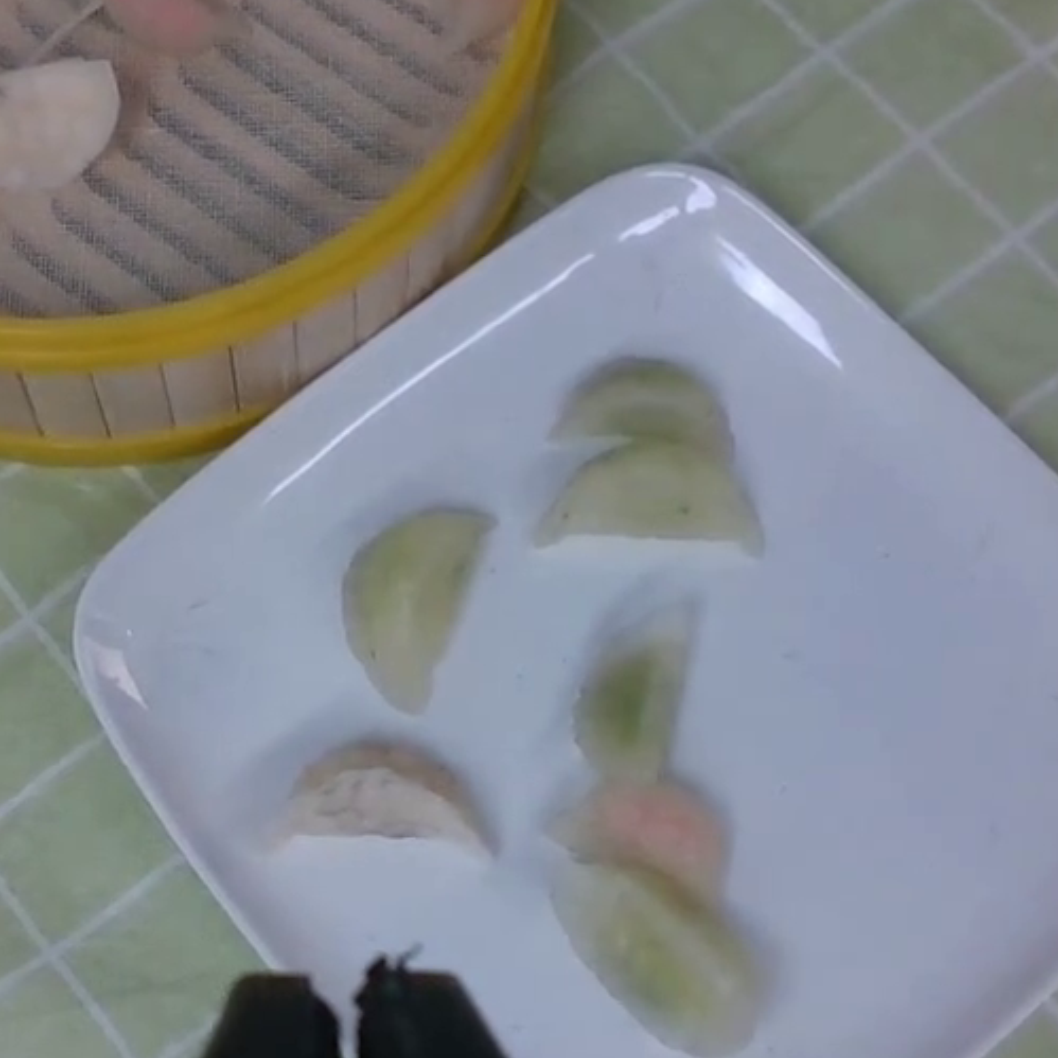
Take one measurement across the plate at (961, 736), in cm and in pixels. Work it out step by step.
Actual size: about 23.5 cm
Edges: (331, 373), (984, 1048)
Size in the image = sqrt((984 - 331)^2 + (1048 - 373)^2) = 939 px
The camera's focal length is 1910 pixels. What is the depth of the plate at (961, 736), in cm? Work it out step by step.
Depth = focal length * actual size / size in the image = 1910 * 23.5 / 939 = 47.8 cm
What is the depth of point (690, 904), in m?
0.465
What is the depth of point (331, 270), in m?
0.472
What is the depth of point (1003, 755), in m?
0.489
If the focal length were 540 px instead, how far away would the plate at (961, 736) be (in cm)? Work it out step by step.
Depth = focal length * actual size / size in the image = 540 * 23.5 / 939 = 13.5 cm
